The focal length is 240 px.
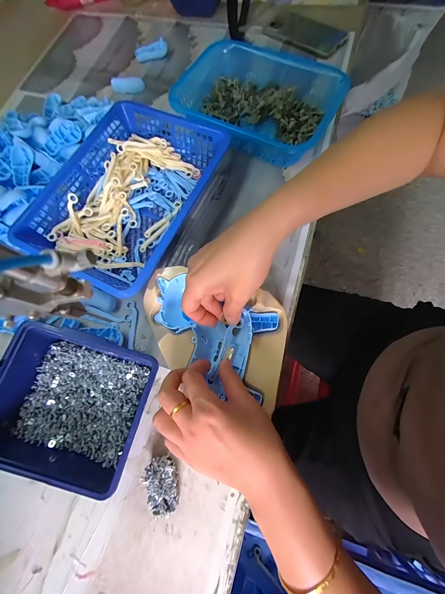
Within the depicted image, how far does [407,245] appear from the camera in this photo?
3.560 feet

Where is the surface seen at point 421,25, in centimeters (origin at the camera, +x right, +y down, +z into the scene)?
(75.6, -102.9, 92.4)

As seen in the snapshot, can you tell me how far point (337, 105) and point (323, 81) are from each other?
0.05 m

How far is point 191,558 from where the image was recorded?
0.26 meters

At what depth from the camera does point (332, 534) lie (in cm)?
19.1

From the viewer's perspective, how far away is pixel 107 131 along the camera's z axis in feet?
1.31

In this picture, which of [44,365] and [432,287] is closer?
[44,365]

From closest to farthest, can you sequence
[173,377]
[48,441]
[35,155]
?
[173,377] < [48,441] < [35,155]

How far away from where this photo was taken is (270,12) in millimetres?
527

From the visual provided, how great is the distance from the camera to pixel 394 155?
0.24 metres

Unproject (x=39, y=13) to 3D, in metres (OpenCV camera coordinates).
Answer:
(-0.525, -0.811, 0.699)

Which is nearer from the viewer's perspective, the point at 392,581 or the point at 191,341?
the point at 191,341

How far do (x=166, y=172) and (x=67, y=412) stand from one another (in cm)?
38.5

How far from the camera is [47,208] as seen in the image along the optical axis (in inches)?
14.14

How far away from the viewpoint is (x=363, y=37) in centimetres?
86.9

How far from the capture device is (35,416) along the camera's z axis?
285 millimetres

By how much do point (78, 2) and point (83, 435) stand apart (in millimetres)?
945

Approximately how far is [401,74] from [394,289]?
2.367 ft

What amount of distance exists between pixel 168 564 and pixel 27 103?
831 millimetres

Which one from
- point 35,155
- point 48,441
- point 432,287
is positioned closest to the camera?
point 48,441

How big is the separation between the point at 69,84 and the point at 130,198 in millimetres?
350

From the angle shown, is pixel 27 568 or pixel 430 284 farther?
pixel 430 284

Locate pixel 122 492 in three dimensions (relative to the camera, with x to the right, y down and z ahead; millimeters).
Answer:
(-118, 230, 288)
